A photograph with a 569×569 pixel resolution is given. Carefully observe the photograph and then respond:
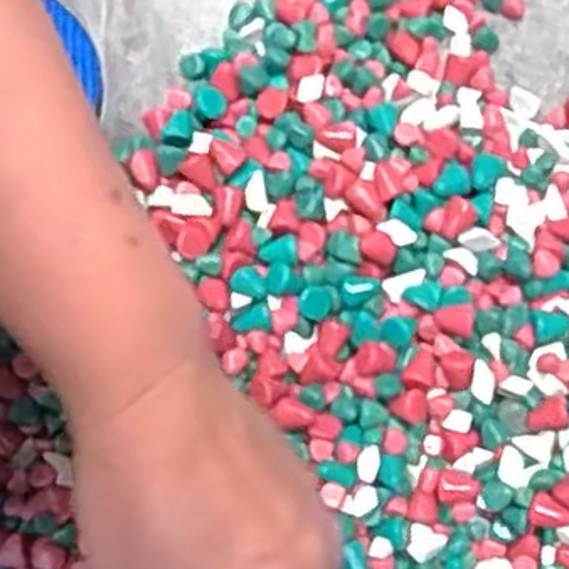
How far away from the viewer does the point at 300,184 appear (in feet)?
1.483

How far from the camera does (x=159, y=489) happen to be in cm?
30.8

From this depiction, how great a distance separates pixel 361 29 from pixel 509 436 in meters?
0.199

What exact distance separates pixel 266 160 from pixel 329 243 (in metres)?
0.045

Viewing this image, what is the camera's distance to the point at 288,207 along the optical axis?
0.447m

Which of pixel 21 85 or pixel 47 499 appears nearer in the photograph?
pixel 21 85

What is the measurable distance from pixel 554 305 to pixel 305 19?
17.2cm

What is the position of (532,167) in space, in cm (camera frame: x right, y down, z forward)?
(10.9, -5.1, 45.5)

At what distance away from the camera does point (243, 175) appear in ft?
1.481

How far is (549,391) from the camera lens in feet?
1.335

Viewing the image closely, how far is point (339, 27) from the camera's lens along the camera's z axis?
486mm

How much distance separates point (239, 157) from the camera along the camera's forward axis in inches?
17.86

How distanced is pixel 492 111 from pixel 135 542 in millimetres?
262

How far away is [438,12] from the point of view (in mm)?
495

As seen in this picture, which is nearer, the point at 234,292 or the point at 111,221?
the point at 111,221

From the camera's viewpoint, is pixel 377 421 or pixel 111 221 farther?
pixel 377 421

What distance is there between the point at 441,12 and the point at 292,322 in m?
0.168

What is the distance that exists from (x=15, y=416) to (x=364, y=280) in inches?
6.07

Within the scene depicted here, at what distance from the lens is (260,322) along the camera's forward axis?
433mm

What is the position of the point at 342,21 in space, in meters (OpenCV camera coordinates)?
(0.027, -0.117, 0.487)

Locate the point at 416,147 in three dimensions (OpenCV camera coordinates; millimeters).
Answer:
(58, -59, 458)
